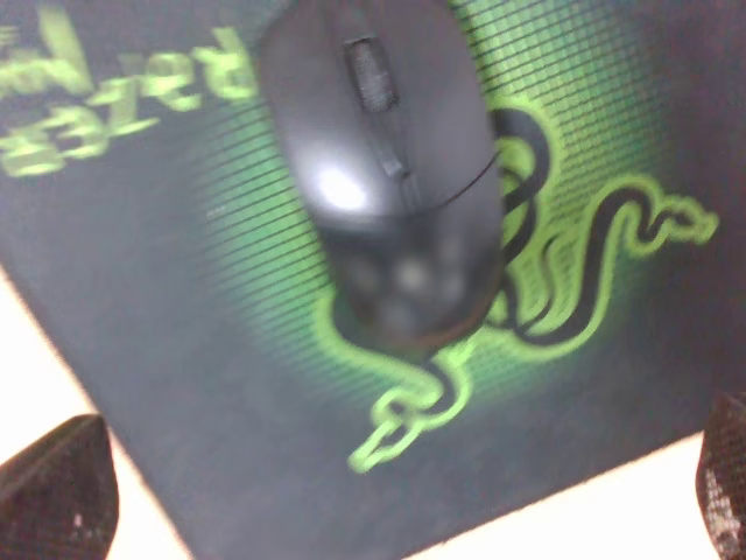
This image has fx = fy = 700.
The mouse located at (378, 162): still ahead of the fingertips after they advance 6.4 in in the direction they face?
No
